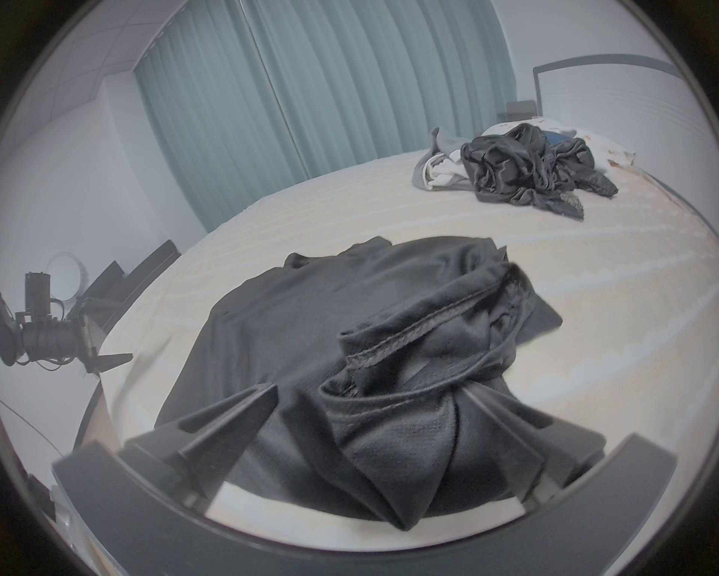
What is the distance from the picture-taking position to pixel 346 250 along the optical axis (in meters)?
0.222

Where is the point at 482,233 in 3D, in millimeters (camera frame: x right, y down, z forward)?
(139, -62, 192)

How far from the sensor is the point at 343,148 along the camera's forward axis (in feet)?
4.111

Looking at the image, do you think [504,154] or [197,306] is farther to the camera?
[197,306]

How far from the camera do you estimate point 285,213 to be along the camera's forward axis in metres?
0.550

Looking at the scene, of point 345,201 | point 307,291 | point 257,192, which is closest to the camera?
point 307,291

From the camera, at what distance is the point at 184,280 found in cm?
42.1

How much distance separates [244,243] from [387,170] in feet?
1.738

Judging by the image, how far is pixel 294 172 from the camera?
142.9cm

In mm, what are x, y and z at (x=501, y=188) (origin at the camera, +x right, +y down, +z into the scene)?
(200, -139, 215)

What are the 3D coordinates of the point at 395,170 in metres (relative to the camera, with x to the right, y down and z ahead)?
(0.125, -0.397, 0.594)

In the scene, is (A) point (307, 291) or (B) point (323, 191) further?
(B) point (323, 191)

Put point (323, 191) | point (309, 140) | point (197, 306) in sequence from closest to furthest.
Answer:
point (197, 306) → point (323, 191) → point (309, 140)

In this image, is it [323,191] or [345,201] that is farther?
[323,191]

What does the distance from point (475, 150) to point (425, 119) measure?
1.244 meters

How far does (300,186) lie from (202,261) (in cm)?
77.2

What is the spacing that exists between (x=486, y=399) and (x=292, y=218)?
0.528 meters

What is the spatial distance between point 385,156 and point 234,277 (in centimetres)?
139.7

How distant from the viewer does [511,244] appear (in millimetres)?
164

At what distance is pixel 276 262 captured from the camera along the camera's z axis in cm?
29.2

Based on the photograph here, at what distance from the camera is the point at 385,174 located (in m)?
0.572

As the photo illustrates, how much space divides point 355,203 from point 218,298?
1.070 ft

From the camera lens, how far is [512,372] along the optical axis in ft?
0.286
